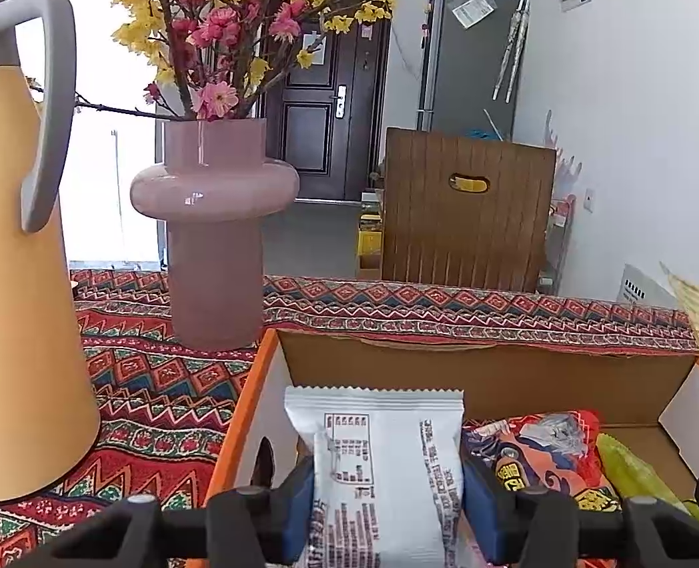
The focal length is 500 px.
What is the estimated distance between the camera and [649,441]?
32.0cm

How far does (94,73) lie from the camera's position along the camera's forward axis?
2360mm

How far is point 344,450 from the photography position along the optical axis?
0.144 m

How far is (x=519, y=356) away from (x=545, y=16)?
2.615 meters

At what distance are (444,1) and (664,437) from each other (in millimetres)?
2928

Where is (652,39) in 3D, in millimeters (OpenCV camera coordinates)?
(944, -837, 1258)

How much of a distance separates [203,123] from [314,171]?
438.1 centimetres

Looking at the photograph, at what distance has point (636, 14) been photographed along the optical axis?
1336mm

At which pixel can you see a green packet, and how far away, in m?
(633,475), 0.237 m

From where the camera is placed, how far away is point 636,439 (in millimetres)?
324

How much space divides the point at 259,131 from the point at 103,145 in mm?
2514

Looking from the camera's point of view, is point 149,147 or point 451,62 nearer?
point 149,147

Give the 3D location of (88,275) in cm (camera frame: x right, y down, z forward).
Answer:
(-35.0, -2.1, 60.4)

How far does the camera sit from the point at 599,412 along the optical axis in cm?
33.3

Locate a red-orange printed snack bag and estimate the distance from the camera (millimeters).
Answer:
[553, 455], 260 millimeters

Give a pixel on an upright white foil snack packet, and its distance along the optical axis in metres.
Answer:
(381,489), 0.131 metres

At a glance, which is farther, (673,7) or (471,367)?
(673,7)

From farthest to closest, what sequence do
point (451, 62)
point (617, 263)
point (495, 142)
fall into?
point (451, 62) → point (617, 263) → point (495, 142)

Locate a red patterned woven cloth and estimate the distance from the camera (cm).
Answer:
(147,409), 34.1 cm

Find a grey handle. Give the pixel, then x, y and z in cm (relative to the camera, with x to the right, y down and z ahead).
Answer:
(59, 113), at (-13.7, -8.4, 19.7)

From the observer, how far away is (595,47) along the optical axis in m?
1.693

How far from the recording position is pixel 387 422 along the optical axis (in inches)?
6.11
